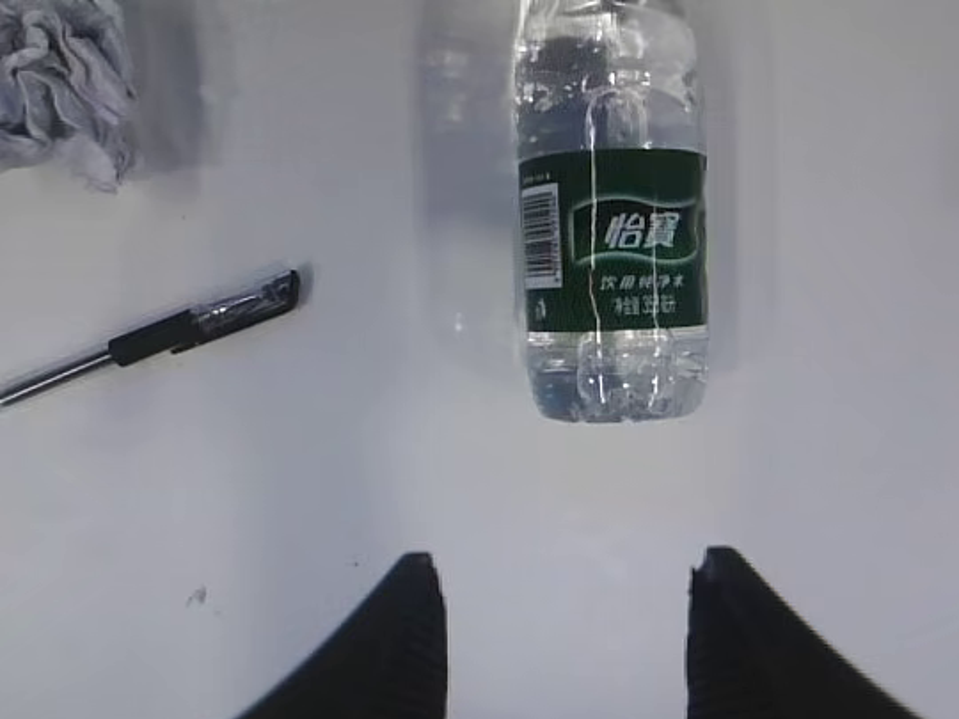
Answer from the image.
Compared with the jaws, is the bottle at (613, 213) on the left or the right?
Right
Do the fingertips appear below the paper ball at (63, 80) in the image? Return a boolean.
True
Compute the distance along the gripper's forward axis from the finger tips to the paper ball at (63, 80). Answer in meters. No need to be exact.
0.19 meters
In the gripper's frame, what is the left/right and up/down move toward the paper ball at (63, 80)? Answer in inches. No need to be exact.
6 inches to the left, 2 inches up
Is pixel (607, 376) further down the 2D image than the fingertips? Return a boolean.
False
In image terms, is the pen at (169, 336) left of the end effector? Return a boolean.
True
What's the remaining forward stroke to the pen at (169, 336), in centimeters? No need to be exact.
19 centimeters
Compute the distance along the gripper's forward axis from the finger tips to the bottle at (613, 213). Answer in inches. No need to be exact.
6 inches
